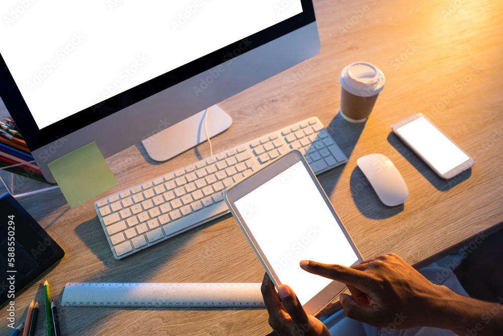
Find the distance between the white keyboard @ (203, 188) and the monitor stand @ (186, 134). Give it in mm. 139 mm
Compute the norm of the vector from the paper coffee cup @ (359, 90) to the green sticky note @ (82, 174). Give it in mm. 486 mm
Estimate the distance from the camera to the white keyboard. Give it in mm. 754 mm
